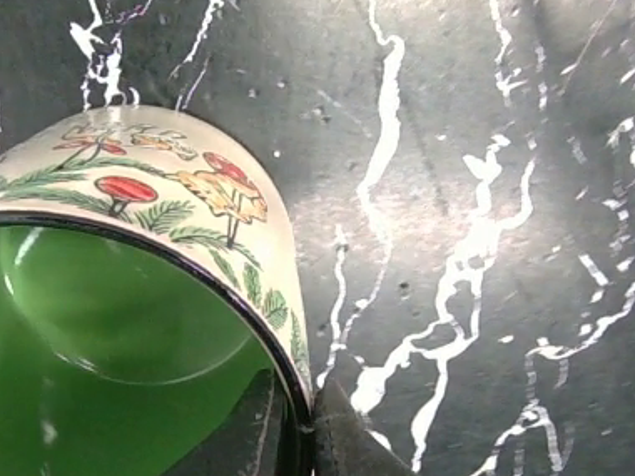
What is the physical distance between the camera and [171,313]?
0.200 metres

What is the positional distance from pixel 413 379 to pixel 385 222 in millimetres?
67

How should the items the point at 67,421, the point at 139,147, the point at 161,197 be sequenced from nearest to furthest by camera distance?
the point at 161,197, the point at 139,147, the point at 67,421

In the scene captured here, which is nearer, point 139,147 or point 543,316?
point 139,147

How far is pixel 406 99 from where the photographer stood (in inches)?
8.65

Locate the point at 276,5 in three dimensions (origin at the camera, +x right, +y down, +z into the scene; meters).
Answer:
(-0.013, -0.070, 0.206)

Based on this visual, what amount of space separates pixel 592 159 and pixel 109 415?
18.3 cm

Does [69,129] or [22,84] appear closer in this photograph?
[69,129]

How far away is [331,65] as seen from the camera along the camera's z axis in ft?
0.700

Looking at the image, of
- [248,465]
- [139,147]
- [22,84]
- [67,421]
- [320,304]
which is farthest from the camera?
[320,304]

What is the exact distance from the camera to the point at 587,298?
25.3 cm

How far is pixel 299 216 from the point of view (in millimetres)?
229

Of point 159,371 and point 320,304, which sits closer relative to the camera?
point 159,371

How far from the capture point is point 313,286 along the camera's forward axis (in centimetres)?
23.8

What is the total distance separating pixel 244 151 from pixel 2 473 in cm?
11.8

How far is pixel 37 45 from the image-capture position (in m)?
0.201

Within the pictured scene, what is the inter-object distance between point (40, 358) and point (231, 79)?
10.4 centimetres

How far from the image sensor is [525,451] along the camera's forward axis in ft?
0.902

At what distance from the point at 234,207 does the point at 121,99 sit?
83 mm

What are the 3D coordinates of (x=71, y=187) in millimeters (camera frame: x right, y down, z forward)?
(-44, -9, 118)

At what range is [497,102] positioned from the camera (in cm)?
22.3

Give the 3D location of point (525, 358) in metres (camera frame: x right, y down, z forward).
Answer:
(0.083, 0.048, 0.259)

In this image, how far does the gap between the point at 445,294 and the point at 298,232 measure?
0.061m
